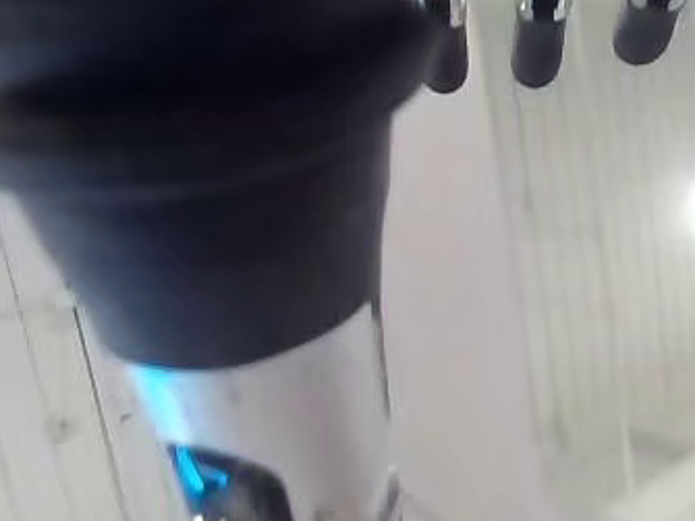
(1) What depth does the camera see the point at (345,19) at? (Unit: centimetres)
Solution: It's about 6.1 cm away.
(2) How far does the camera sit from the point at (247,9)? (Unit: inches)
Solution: The depth is 2.3 in.
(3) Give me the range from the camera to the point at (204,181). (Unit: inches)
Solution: That's 2.5 in.
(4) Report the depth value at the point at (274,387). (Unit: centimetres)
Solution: 8.4 cm from the camera.
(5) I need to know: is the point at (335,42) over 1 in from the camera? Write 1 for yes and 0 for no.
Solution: 1
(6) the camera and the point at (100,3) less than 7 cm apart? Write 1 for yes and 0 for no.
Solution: 1
